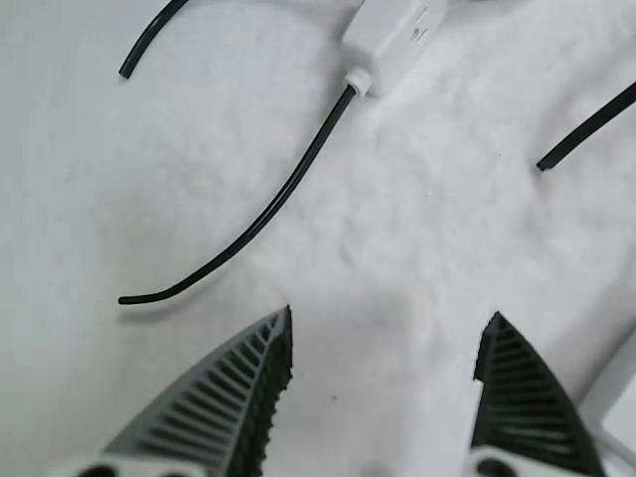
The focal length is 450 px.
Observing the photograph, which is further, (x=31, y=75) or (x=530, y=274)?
(x=31, y=75)

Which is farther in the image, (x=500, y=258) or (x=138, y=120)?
(x=138, y=120)

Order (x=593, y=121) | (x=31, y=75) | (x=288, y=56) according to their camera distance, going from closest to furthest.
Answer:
(x=593, y=121) < (x=288, y=56) < (x=31, y=75)

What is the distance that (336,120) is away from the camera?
159 millimetres

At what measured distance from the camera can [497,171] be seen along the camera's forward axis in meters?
0.153

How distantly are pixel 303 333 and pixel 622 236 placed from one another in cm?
10.5

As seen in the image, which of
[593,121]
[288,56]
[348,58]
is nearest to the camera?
[593,121]

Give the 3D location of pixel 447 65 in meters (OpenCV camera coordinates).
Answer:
(0.051, -0.061, 0.166)

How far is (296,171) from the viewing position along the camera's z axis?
158mm

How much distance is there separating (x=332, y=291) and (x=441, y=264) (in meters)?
0.037

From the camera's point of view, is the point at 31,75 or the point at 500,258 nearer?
the point at 500,258

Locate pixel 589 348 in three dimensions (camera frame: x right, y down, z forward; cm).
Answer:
(8.4, 3.4, 13.5)

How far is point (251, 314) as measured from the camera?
6.18 inches

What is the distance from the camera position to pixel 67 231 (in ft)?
0.592

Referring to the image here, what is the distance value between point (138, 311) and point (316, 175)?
8.2 cm

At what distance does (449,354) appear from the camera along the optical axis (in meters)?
0.142

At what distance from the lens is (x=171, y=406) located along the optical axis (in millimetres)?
89

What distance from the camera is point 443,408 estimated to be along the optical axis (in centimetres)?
13.8

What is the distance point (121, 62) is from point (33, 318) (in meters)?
0.112

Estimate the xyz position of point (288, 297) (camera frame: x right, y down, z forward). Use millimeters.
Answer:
(-7, 22, 156)

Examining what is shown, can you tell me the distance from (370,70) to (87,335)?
13.9 cm

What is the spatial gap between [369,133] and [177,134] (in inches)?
3.02

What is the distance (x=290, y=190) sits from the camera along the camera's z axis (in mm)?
158
